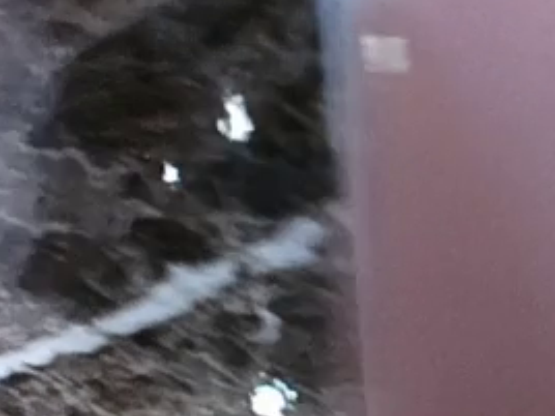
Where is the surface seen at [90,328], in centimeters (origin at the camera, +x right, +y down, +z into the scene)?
(-3.1, 2.0, 11.3)

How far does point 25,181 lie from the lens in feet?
0.31

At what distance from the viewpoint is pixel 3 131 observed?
0.09 meters

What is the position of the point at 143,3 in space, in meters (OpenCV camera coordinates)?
(-0.016, -0.023, 0.078)

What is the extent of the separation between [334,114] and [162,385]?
0.203 ft

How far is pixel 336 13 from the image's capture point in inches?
3.05

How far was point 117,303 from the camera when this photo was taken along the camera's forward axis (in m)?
0.11

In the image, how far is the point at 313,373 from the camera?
0.389ft

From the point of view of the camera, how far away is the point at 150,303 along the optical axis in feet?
0.35

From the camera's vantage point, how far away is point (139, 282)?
0.346ft

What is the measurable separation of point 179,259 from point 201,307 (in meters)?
0.01

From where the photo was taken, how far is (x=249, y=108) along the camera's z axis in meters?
0.09

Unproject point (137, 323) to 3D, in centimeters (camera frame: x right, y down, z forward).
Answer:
(-2.2, 1.8, 11.1)

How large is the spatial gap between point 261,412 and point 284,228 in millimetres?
45

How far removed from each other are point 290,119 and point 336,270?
26 millimetres

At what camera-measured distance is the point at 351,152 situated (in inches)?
3.52

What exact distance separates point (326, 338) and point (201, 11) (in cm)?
5.8
